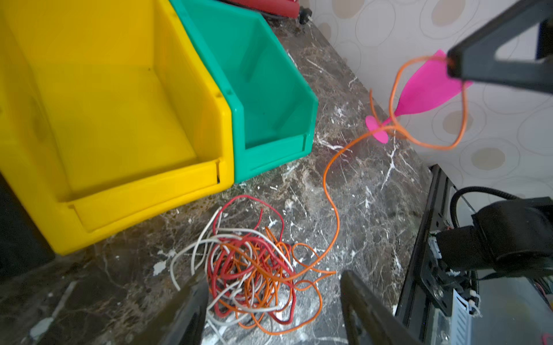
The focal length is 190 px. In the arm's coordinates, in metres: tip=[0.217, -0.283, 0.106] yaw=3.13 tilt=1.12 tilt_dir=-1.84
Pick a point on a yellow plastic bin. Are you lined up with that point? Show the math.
Yellow plastic bin: pixel (116, 132)
Going straight down, the gripper lands at: (223, 292)
Error right in the image ≈ -0.117 m
Error up in the image ≈ 0.117 m
Image right, in the arm's axes = (cos(yaw), sin(yaw)) = (cos(3.13), sin(3.13)) = (-1.000, 0.012)
Image up, in the arm's axes = (-sin(yaw), cos(yaw)) = (-0.012, -1.000)
Move = error right × image right + error up × image up = -0.117 × (-1.000, 0.012) + 0.117 × (-0.012, -1.000) = (0.116, -0.118) m
Goal = tip + move = (0.217, -0.283) + (0.116, -0.118) = (0.333, -0.401) m
Length of the move = √(0.116² + (-0.118)²) = 0.165 m
Lined up (within 0.02 m)? 0.165 ≥ 0.02, so no
